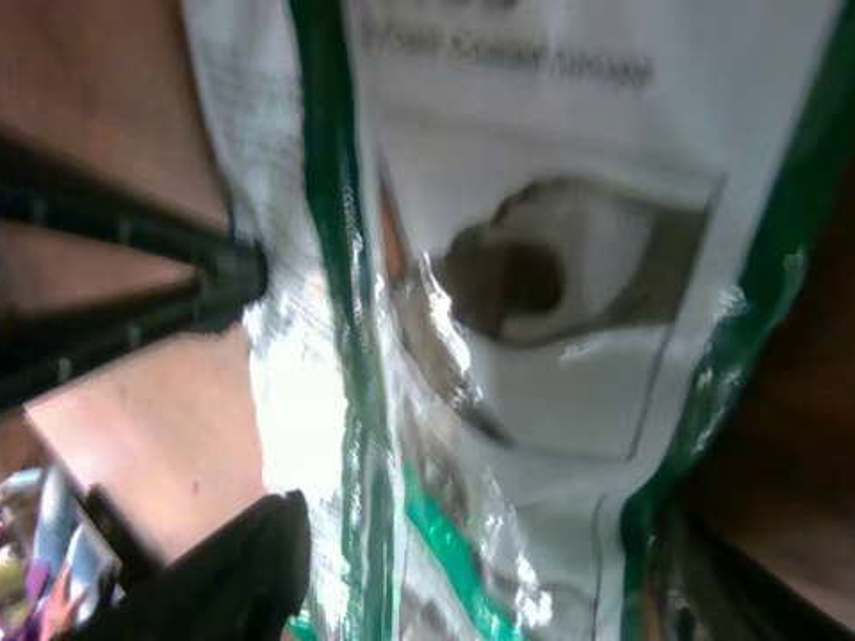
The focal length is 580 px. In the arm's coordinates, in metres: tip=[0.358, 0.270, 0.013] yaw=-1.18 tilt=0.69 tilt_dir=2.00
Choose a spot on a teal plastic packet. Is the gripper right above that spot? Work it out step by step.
Teal plastic packet: at (533, 175)
Where the gripper would land: (494, 507)
Gap right in the image: about 0.002 m
Gap up in the image: about 0.058 m
Image right, in the arm's axes = (cos(yaw), sin(yaw)) = (cos(-1.18), sin(-1.18)) = (0.381, -0.925)
Image up, in the arm's axes = (-sin(yaw), cos(yaw)) = (0.925, 0.381)
Move = gap right * image right + gap up * image up = 0.002 * (0.381, -0.925) + 0.058 * (0.925, 0.381) = (0.054, 0.020) m
Target = tip + move = (0.358, 0.270) + (0.054, 0.020) = (0.412, 0.290) m
Length of the move = sqrt(0.054^2 + 0.020^2) = 0.058 m
Lined up (within 0.02 m)? 0.058 >= 0.02, so no
